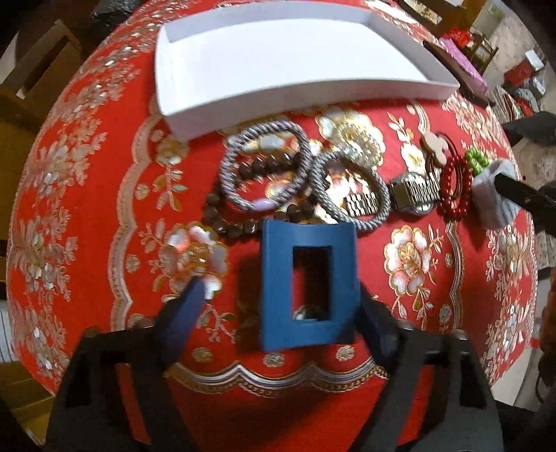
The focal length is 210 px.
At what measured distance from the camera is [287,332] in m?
0.091

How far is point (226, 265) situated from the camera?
4.90 inches

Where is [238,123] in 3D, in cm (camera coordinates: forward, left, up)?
(14.7, 2.7, 7.9)

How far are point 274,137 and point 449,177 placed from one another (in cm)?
15.7

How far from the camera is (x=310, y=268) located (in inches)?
4.96

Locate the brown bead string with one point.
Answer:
[233, 231]

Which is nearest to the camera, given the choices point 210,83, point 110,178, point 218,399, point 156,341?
point 156,341

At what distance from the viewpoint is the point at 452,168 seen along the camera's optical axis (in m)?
0.142

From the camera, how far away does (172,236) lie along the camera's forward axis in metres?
0.127

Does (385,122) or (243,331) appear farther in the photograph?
(385,122)

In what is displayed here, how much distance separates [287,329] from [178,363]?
3.20 inches

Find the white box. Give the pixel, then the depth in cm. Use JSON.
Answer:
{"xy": [278, 58], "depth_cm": 16.8}

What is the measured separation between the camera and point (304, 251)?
12.8cm

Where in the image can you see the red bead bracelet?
(455, 187)

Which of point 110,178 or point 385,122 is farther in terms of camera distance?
point 385,122

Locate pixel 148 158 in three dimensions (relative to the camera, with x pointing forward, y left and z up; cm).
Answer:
(13.9, 9.8, 5.4)

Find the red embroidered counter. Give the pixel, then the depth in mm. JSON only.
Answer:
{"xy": [104, 208], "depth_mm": 129}

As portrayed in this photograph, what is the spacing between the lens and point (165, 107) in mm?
114

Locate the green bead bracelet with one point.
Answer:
(476,161)

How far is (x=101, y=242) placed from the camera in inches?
4.83

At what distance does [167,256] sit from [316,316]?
0.326ft

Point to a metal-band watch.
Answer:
(413, 194)

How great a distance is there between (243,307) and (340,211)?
80 millimetres
